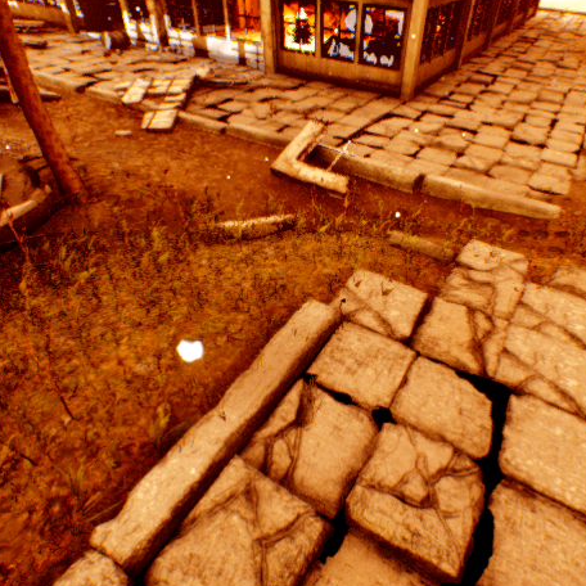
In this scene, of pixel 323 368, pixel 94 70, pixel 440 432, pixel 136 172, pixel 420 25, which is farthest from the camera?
pixel 94 70

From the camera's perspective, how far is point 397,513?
8.39 ft

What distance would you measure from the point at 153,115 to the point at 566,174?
32.4ft

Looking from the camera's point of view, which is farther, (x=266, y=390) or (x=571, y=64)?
(x=571, y=64)

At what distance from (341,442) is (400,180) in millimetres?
6375

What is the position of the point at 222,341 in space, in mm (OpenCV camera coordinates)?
(-657, 472, 4117)

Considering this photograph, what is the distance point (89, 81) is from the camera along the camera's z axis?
43.1ft

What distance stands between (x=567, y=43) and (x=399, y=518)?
27.3 metres

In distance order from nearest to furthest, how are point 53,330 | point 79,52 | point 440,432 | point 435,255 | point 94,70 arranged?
1. point 440,432
2. point 53,330
3. point 435,255
4. point 94,70
5. point 79,52

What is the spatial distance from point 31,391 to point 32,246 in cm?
297

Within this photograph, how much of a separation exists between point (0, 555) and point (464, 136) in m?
11.1

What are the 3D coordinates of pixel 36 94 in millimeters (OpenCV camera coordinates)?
(-3474, -2730, 6098)

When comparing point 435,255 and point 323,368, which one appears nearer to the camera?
point 323,368

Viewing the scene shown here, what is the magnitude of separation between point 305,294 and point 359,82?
1090cm

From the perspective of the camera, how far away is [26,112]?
6173mm

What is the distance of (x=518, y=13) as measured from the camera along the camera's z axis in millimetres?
23075

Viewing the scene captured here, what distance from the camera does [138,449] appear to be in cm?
332

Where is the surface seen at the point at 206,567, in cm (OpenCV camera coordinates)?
(-49, 160, 247)

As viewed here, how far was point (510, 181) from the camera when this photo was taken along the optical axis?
8193mm

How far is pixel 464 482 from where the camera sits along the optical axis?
2.73 metres

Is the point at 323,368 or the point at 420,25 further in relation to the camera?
the point at 420,25

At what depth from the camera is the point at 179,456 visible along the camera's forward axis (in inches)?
118

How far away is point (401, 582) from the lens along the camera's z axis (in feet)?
7.85
